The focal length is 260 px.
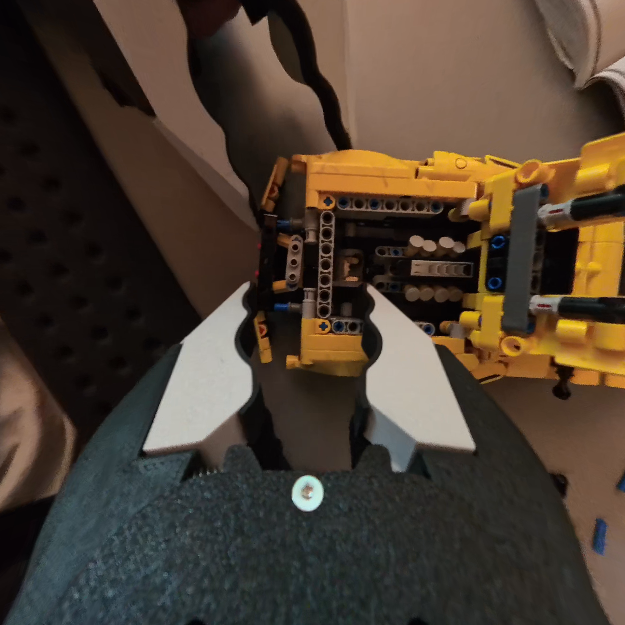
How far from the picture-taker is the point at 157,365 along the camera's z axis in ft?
0.272

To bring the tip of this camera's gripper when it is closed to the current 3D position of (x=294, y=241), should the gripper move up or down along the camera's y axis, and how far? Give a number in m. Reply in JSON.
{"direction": "up", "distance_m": 0.025}

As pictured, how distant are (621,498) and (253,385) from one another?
30.2cm

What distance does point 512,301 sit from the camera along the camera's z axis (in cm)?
10.0

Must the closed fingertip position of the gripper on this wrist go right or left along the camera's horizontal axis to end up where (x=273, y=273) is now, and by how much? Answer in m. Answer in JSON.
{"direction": "left", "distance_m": 0.022}

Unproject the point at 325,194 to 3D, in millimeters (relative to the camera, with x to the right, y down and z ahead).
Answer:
(6, -60, 134)

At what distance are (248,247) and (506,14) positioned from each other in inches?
8.87

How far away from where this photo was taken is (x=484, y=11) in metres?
0.169

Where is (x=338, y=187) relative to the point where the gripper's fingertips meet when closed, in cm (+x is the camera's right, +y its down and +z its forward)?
(1.4, -4.7, -2.2)

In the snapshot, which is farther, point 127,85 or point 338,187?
point 338,187

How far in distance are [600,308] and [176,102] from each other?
16.3cm

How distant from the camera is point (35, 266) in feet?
0.508

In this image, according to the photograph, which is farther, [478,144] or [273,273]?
[478,144]

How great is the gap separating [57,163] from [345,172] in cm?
16.8

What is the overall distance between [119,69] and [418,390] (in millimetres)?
147

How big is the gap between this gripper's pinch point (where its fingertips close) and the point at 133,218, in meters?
0.122

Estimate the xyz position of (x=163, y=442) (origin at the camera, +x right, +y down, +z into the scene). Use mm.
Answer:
(-35, 31, 62)

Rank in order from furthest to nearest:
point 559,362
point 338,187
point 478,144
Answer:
point 478,144
point 338,187
point 559,362

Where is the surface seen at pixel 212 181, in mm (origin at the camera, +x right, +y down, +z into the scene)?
(-48, -62, 125)

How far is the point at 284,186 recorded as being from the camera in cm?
17.5

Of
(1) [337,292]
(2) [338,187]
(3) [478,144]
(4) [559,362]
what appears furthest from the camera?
(3) [478,144]

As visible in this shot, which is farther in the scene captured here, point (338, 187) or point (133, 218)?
point (133, 218)

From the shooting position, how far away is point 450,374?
0.080 meters

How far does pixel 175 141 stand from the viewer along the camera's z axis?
0.360 feet

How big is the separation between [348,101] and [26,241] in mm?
196

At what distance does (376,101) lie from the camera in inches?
6.79

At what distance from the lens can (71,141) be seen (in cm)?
15.6
